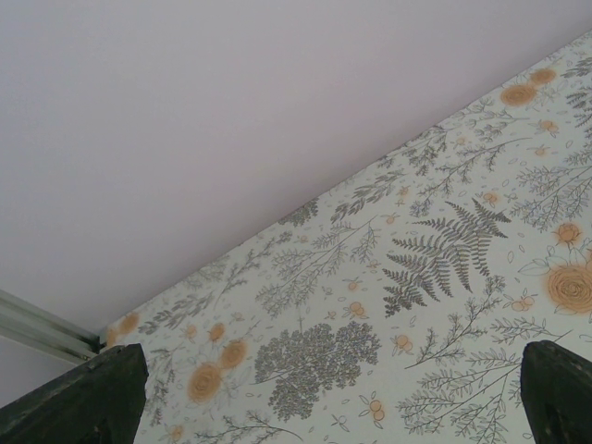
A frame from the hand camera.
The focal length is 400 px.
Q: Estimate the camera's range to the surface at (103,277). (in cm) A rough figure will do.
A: The depth is 51 cm.
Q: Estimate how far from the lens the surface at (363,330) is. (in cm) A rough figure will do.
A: The camera is 38 cm from the surface at (363,330).
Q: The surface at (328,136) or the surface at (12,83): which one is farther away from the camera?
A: That would be the surface at (328,136).
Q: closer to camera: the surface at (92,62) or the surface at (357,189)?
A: The surface at (92,62) is the nearer one.
